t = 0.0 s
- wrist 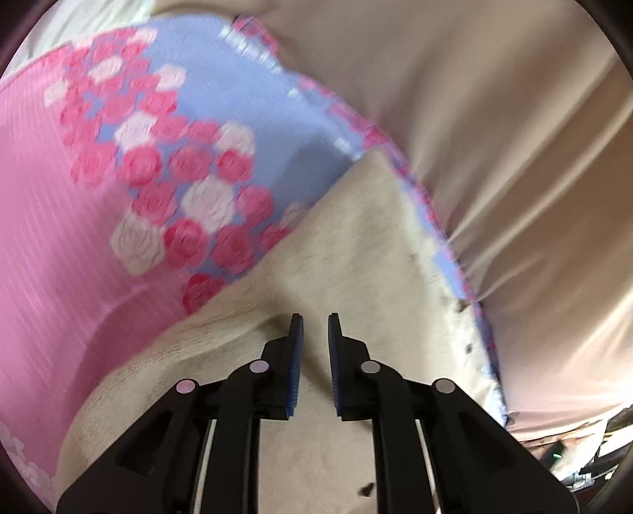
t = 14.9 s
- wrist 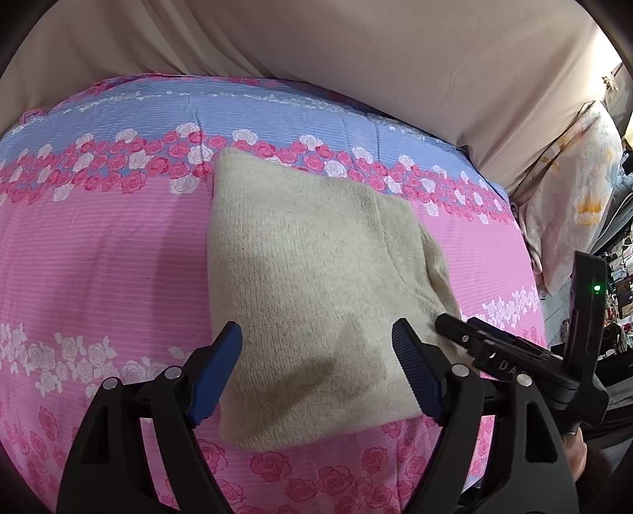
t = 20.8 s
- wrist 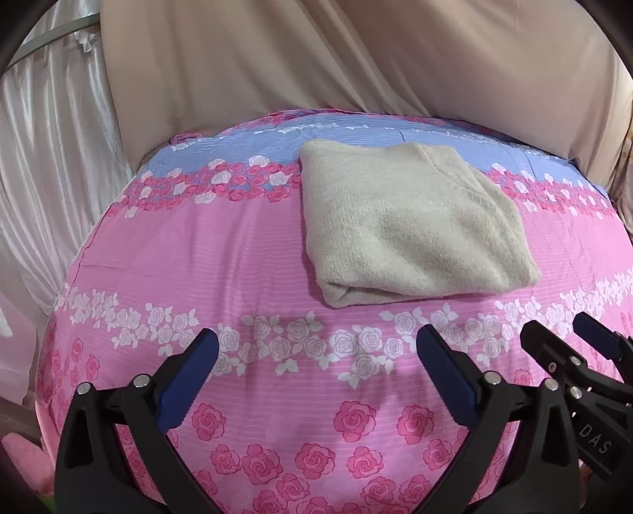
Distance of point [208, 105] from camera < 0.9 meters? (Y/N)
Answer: Y.
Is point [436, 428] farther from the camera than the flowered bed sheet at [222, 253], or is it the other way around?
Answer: flowered bed sheet at [222, 253]
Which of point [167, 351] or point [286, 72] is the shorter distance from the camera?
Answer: point [167, 351]
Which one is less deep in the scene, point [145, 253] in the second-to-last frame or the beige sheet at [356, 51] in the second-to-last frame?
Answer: point [145, 253] in the second-to-last frame
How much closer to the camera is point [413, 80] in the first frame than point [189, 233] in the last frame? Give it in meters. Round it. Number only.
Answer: 0.07
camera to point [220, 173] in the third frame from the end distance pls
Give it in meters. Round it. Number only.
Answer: 0.16
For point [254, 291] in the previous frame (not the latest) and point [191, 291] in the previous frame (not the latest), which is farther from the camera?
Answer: point [191, 291] in the previous frame (not the latest)
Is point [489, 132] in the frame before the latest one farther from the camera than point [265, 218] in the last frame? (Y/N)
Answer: Y.
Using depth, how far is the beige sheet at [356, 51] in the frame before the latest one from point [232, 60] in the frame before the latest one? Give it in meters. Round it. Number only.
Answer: 0.25
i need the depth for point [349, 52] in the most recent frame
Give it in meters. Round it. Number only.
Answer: 0.38
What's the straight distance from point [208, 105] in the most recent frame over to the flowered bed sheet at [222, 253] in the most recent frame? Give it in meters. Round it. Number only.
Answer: 0.45
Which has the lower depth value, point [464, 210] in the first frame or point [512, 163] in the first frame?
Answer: point [512, 163] in the first frame
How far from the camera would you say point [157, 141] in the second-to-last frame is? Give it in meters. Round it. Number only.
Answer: 0.26
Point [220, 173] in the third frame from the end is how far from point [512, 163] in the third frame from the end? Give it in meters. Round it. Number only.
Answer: 0.35
